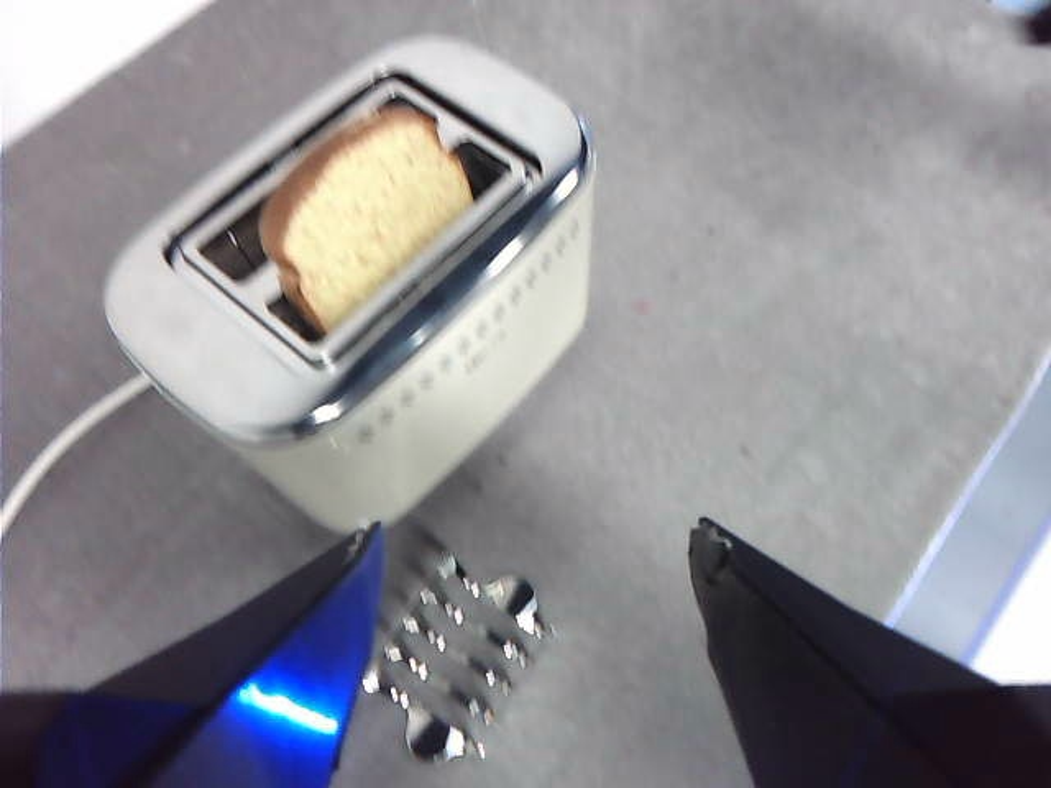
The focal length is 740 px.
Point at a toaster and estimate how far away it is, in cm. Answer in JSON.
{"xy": [355, 417], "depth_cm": 35.3}
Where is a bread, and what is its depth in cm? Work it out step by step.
Location: (370, 197)
Endpoints: (281, 277), (438, 135)
Apparent size = √((438 − 281)² + (277 − 135)²) = 212 px
Actual size ≈ 10.2 cm
Depth = focal length × actual size ÷ apparent size = 740 × 10.2 ÷ 212 = 35.6 cm
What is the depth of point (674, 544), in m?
0.49
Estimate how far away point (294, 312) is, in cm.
36.2
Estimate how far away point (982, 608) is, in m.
0.47
